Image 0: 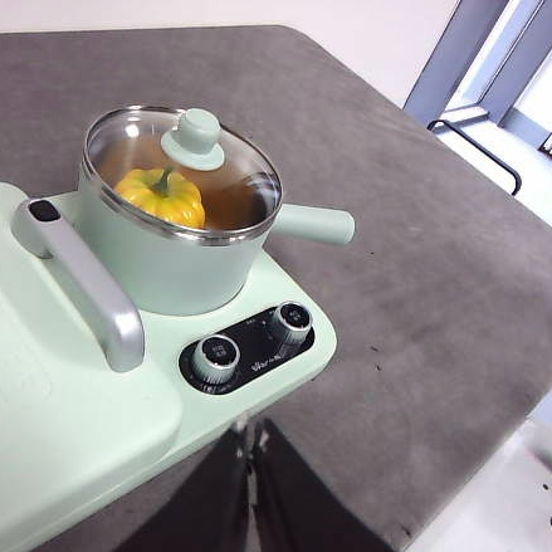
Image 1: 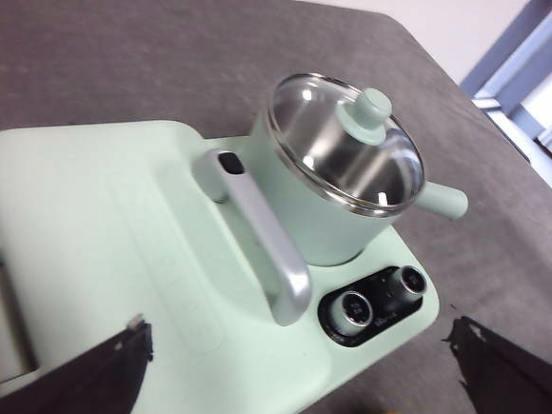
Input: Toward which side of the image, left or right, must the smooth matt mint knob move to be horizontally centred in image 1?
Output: Left.
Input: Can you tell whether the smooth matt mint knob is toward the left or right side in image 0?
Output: Left.
